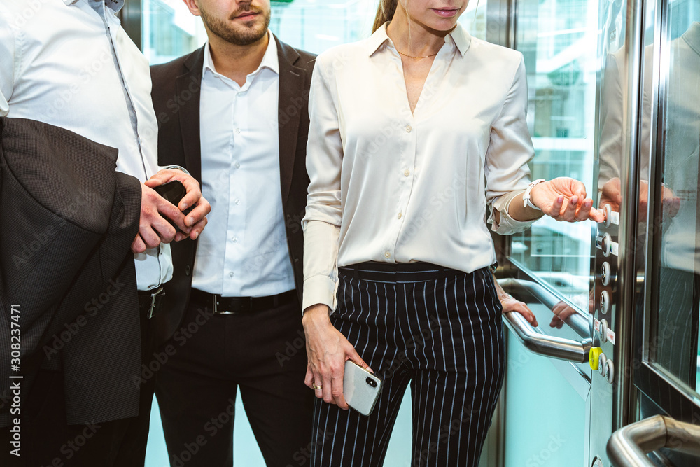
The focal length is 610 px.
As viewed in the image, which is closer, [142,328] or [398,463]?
[142,328]

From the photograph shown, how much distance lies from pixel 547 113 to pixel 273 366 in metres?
1.08

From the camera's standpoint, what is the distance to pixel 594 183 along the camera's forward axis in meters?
1.07

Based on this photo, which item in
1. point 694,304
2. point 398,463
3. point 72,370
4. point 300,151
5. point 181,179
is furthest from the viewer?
point 398,463

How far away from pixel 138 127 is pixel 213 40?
0.47m

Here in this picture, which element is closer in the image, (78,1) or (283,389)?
(78,1)

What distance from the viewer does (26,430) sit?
3.59 ft

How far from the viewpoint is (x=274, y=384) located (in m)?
1.67

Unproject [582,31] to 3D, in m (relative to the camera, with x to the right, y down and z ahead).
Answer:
(0.55, -0.48, 1.43)

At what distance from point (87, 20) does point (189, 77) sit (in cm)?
42

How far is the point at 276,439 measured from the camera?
168cm

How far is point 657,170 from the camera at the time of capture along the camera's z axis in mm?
877

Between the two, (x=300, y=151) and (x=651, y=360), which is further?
(x=300, y=151)

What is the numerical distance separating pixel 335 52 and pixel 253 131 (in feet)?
1.39

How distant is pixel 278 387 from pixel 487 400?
0.70 m

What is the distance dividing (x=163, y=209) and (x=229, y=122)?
1.71 feet

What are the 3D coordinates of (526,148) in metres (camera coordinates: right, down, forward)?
(0.35, -0.17, 1.21)

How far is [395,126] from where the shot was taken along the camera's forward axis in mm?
1171

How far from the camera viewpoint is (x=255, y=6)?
162 cm

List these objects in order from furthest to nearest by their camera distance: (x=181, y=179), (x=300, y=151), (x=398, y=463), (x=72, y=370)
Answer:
1. (x=398, y=463)
2. (x=300, y=151)
3. (x=181, y=179)
4. (x=72, y=370)

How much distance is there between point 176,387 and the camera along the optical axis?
1715 millimetres

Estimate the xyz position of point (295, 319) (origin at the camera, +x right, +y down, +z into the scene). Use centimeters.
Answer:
(-15, 24, 167)

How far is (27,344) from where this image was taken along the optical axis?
96 cm
